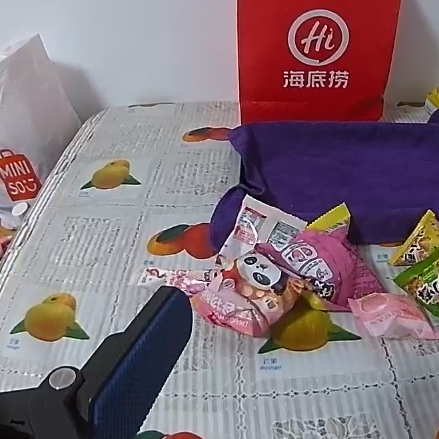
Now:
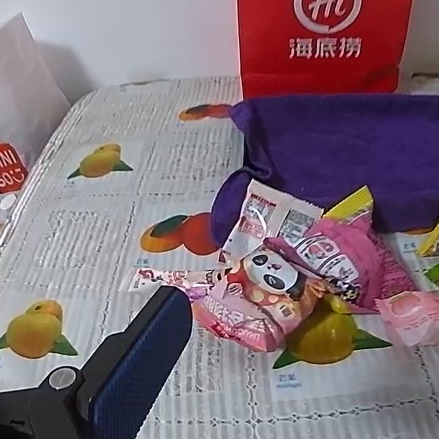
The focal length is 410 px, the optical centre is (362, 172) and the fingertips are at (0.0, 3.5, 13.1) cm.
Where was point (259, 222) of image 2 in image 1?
[251, 231]
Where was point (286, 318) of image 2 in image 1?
[271, 310]
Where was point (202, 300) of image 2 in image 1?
[200, 294]
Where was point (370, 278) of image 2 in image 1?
[342, 279]
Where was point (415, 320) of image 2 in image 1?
[380, 316]
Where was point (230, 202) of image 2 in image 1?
[227, 214]
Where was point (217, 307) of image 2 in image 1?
[213, 299]
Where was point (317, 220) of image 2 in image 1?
[301, 231]
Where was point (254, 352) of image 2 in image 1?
[242, 337]
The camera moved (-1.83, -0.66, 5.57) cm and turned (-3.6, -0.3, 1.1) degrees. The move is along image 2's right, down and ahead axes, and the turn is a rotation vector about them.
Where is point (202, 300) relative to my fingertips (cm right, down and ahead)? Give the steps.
In image 1: (200, 294)
Lens distortion: large, but it mostly cancels out here
Without the rotation = (200, 294) rotated by (3.6, 0.3, -1.1) degrees = (207, 269)
Shift in y = 269 - 300 = -31 px
Pixels from centre = 269 - 172 = 97 px
Depth = (focal length * move down - pixels from centre * move ahead) / shift = (410 * (-0.66) - 97 * 5.57) / (-31) = (-270.6 - 540.29) / (-31) = -810.89 / (-31) = 26.2 cm
Right of the camera ≈ -11.2 cm
Down from the camera ≈ 9.0 cm
From the fingertips = (right, down, depth) - fingertips = (-11.2, 9.0, 26.2) - (0.0, 3.5, 13.1) = (-11.2, 5.5, 13.1) cm
Between the fingers? no
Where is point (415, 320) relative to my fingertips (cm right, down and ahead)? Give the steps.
In image 1: (380, 316)
Lens distortion: small
Without the rotation = (380, 316) rotated by (3.6, 0.3, -1.1) degrees = (384, 287)
Shift in y = 287 - 320 = -33 px
Pixels from centre = 287 - 172 = 115 px
Depth = (focal length * move down - pixels from centre * move ahead) / shift = (410 * (-0.66) - 115 * 5.57) / (-33) = (-270.6 - 640.55) / (-33) = -911.15 / (-33) = 27.6 cm
Right of the camera ≈ 3.8 cm
Down from the camera ≈ 10.5 cm
From the fingertips = (right, down, depth) - fingertips = (3.8, 10.5, 27.6) - (0.0, 3.5, 13.1) = (3.8, 7.0, 14.5) cm
Between the fingers? no
